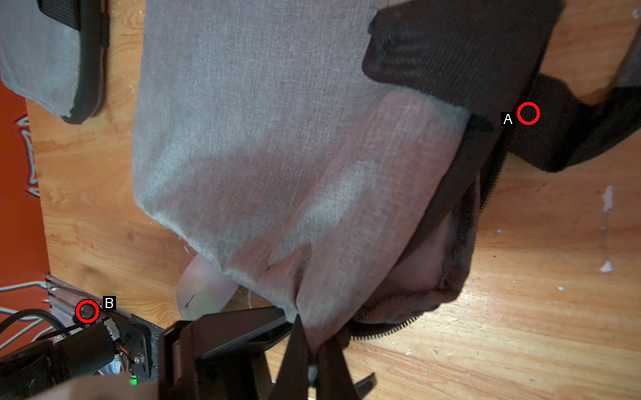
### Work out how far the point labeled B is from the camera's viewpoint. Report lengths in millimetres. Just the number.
409

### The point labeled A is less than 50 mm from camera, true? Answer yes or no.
No

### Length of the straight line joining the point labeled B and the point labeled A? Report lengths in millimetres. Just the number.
646

